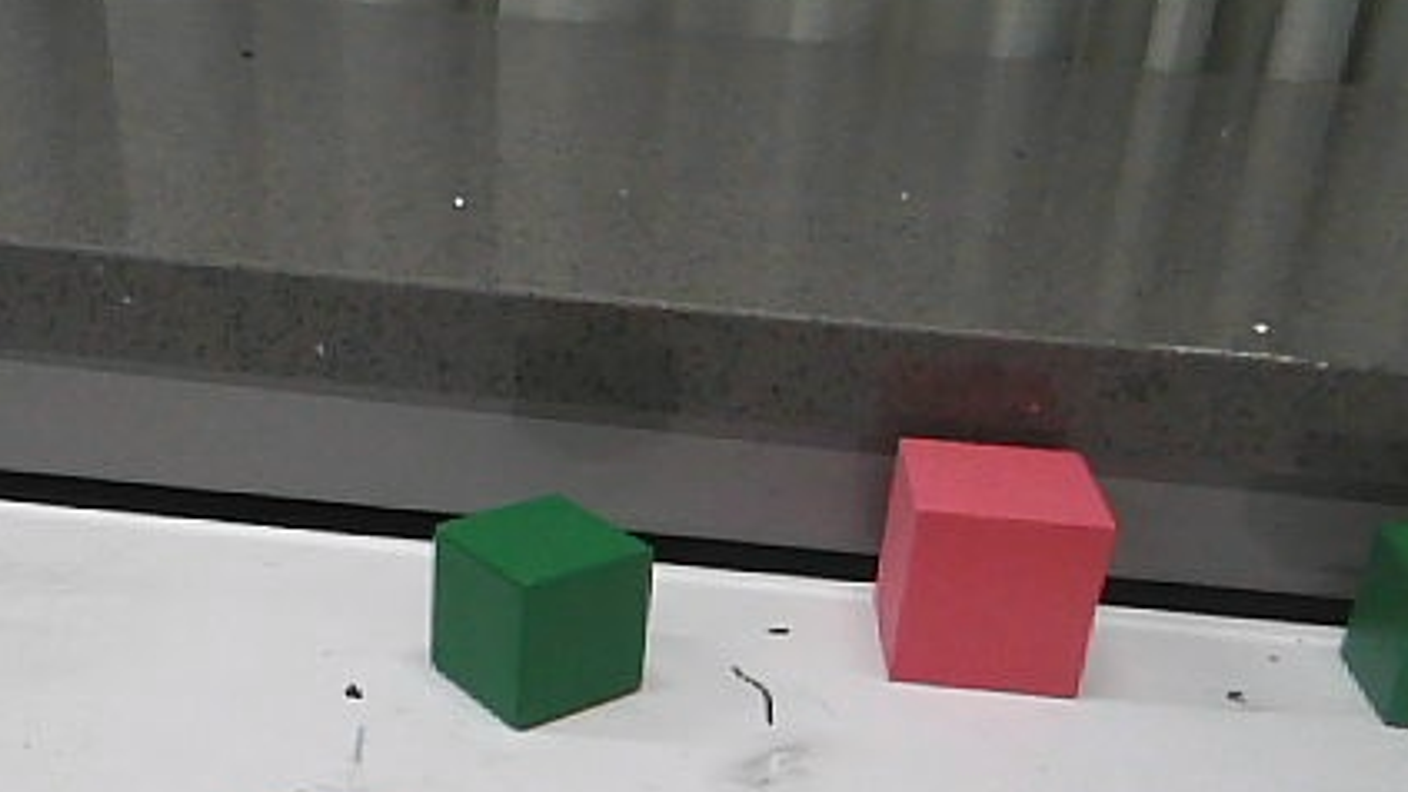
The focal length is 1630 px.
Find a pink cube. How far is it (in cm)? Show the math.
Position in the image: (996, 560)
Opposite edges: (983, 691), (1007, 446)
Size in the image = sqrt((1007 - 983)**2 + (691 - 446)**2) = 246 px
True size ~ 8.2 cm
Distance = focal length * true size / size in the image = 1630 * 8.2 / 246 = 54.3 cm
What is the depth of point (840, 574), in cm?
59.1
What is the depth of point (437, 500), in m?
0.59
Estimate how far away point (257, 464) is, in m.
0.59
